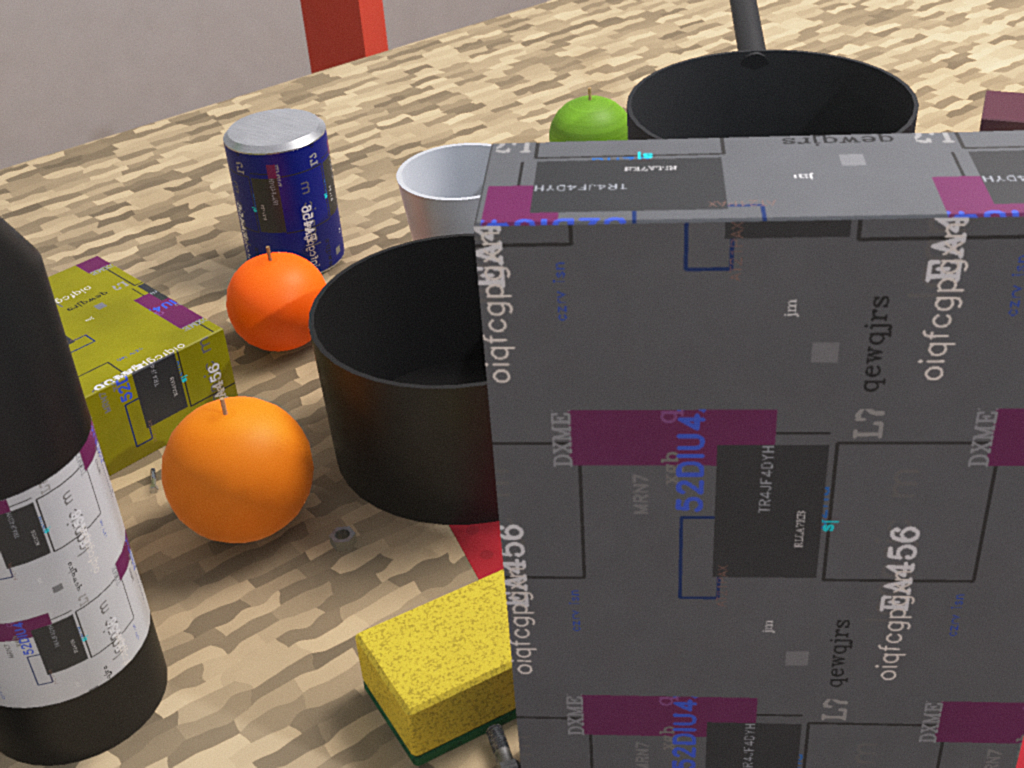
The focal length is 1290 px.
How far from the camera would you say the bolt located at (501,748) is? Roughly is fine.

Maybe 58 cm.

Check which of the spot at pixel (469,233) and the spot at pixel (425,590) is farther from the camera.

The more distant is the spot at pixel (469,233).

Is the box located at (137,358) at a shallower depth than the can located at (285,186)? Reply YES or NO.

YES

Depth of the spot at pixel (364,327) from the viewer? Roughly is fine.

The camera is 80 cm from the spot at pixel (364,327).

How far does the sponge located at (442,669) lie from the point of view of this shot? Roughly is fine.

58 cm or so.

Is the spot at pixel (557,584) or is the spot at pixel (852,346) the farther one from the camera?

Probably the spot at pixel (557,584).

